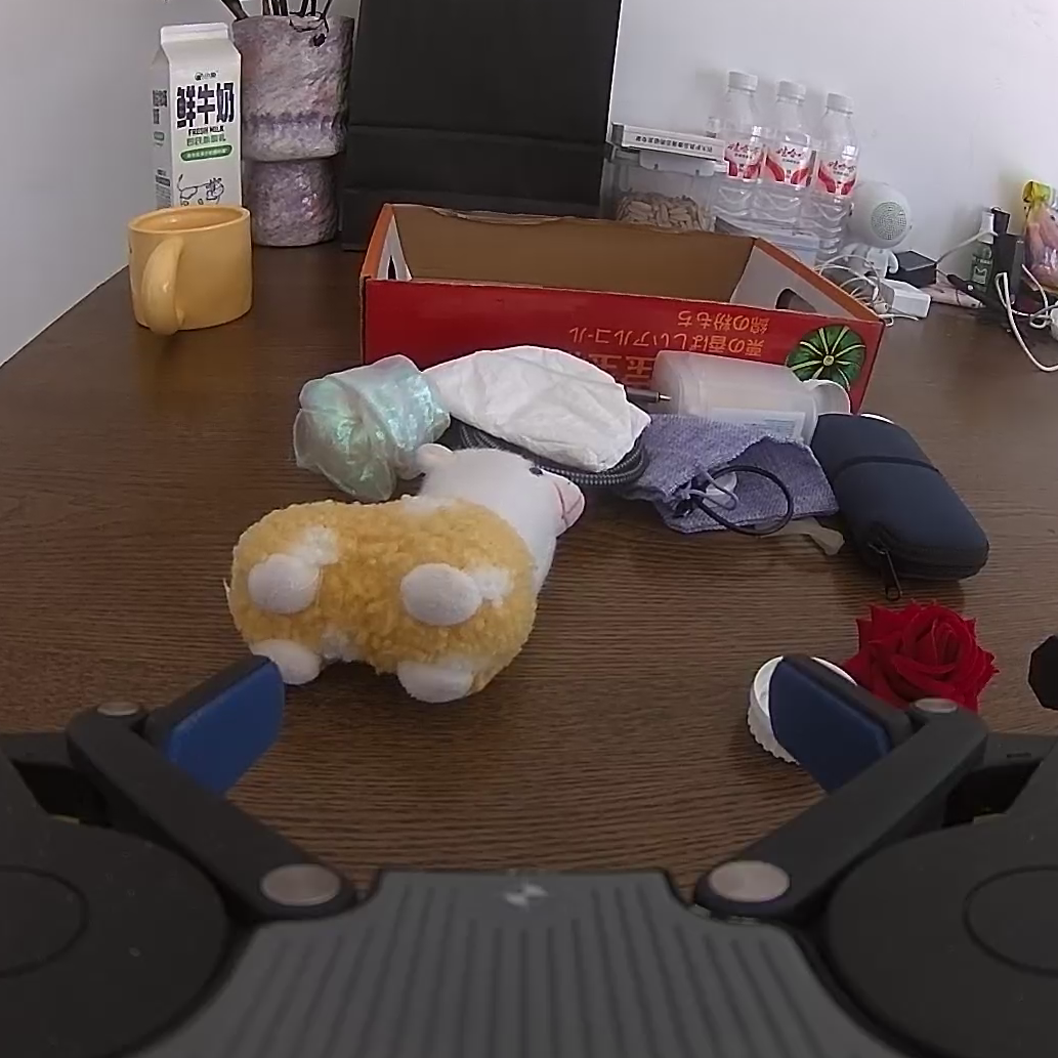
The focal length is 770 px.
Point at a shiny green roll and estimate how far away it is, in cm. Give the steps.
Position in the image: (369, 425)
Endpoints: (325, 478), (408, 360)
Size in pixels = sqrt((408 - 325)^2 + (478 - 360)^2) = 144 px
Real size ≈ 6.4 cm
Depth = focal length * real size / size in pixels = 770 * 6.4 / 144 = 34.2 cm
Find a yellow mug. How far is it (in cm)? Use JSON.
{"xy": [189, 266], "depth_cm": 49.2}
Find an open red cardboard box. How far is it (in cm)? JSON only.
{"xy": [615, 312], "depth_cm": 42.9}
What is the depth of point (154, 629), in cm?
26.0
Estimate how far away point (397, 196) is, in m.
0.72
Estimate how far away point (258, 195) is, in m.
0.71
